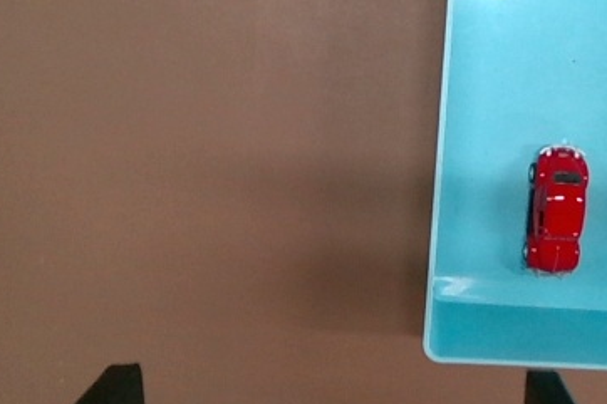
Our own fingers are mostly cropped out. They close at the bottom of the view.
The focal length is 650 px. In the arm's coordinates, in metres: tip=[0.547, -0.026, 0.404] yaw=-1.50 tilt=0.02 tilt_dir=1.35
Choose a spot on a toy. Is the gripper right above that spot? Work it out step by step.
Toy: pixel (559, 171)
Spot straight below the gripper: (375, 166)
Offset right in the picture ≈ 0.149 m
Offset up in the picture ≈ -0.001 m
Picture right, in the arm's axes = (cos(yaw), sin(yaw)) = (cos(-1.50), sin(-1.50)) = (0.071, -0.997)
Picture up, in the arm's axes = (-sin(yaw), cos(yaw)) = (0.997, 0.071)
Move = offset right × picture right + offset up × picture up = 0.149 × (0.071, -0.997) + (-0.001) × (0.997, 0.071) = (0.010, -0.149) m
Target = tip + move = (0.547, -0.026) + (0.010, -0.149) = (0.557, -0.175) m
Length of the move = √(0.010² + (-0.149)²) = 0.149 m
Lined up (within 0.02 m)? 0.149 ≥ 0.02, so no
